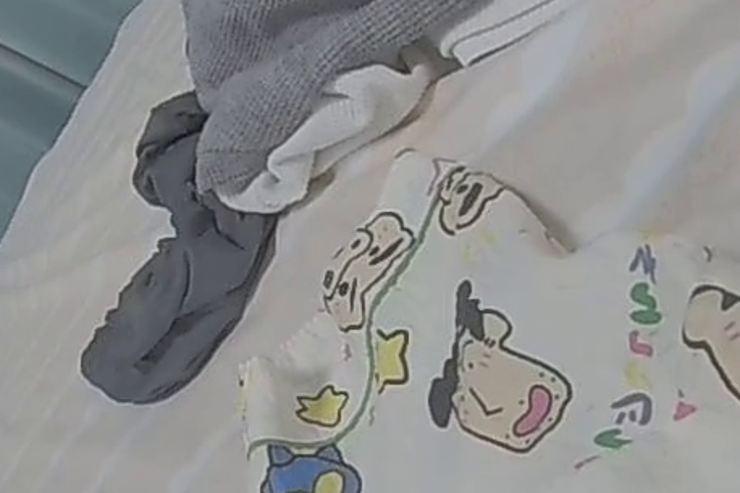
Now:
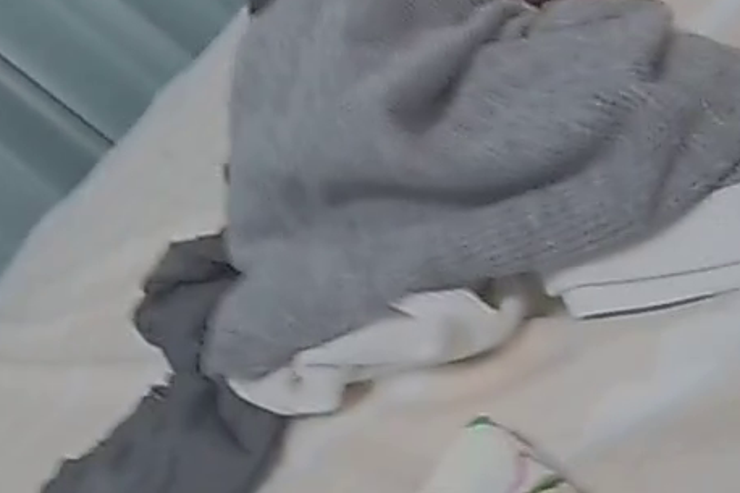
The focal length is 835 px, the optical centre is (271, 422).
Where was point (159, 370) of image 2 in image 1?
[164, 227]
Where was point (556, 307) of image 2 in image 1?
[451, 64]
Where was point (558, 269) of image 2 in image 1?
[442, 30]
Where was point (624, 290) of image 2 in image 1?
[493, 33]
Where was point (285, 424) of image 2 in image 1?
[271, 221]
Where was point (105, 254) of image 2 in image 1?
[101, 166]
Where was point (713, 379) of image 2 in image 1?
[562, 70]
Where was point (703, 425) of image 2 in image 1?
[558, 101]
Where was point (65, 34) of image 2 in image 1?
out of view
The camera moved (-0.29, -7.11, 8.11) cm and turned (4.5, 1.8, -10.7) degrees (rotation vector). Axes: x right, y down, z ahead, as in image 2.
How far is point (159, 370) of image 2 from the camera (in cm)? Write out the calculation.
In image 1: (164, 227)
Lens distortion: small
With the camera's turn undone = (164, 227) rotated by (-4.5, -1.8, 10.7) degrees = (171, 275)
Shift in y = 275 - 370 = -95 px
Pixels from centre = 275 - 422 = -147 px
Depth = (focal length × move down - pixels from centre × move ahead) / shift = (835 × (-7.11) - (-147) × 8.11) / (-95) = (-5936.85 - (-1192.17)) / (-95) = -4744.68 / (-95) = 49.9 cm
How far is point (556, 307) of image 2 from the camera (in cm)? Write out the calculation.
In image 1: (451, 64)
Lens distortion: too large to triangulate
Depth ≈ 26.3 cm
